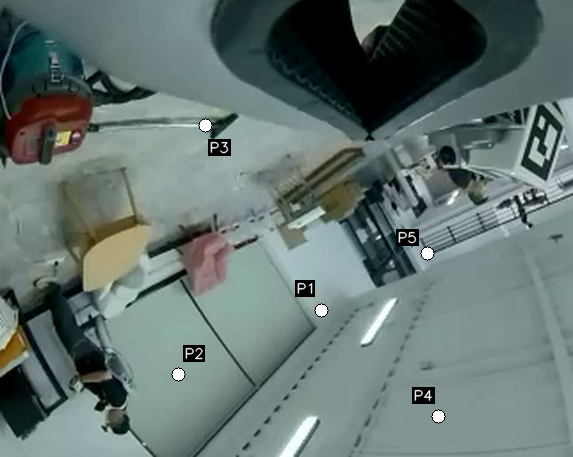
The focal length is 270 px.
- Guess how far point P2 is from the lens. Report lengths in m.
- 3.45 m.
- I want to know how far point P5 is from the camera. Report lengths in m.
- 5.23 m.
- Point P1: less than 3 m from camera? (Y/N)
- N.
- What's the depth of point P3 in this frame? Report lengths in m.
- 1.90 m.
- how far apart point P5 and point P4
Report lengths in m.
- 4.16 m.
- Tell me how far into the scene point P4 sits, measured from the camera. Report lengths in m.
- 1.66 m.
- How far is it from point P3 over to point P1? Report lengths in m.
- 4.28 m.
